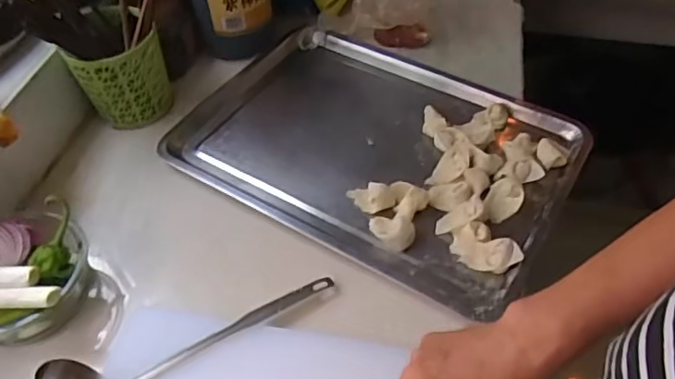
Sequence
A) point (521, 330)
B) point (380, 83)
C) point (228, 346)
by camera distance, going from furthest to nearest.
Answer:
point (380, 83) > point (228, 346) > point (521, 330)

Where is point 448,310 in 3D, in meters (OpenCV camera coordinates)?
(0.117, 0.125, 0.604)

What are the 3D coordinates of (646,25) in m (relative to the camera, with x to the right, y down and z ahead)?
(0.609, -0.323, 1.085)

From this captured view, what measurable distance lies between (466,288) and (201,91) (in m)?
0.495

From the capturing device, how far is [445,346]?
1.377ft

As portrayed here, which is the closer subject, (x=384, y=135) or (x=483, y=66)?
(x=384, y=135)

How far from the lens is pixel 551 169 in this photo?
72.5cm

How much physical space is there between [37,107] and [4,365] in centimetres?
28.6

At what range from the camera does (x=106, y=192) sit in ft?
2.534

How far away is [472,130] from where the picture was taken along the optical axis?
0.766m

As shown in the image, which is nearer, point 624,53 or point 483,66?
point 483,66

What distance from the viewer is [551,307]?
1.313 feet

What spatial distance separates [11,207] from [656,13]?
111.4 cm

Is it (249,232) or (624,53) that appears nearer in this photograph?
(249,232)

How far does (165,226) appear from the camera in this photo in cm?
73.7

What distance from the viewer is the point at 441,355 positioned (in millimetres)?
410

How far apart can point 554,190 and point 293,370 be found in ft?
1.254

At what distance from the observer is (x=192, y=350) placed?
0.587 m

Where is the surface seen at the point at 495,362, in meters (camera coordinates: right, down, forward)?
(0.108, 0.118, 0.395)

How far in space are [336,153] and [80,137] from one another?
34.9 cm

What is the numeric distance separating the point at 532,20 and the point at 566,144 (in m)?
0.438

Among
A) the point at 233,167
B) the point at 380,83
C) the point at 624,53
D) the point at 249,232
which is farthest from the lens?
the point at 624,53

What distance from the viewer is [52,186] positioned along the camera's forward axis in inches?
31.21
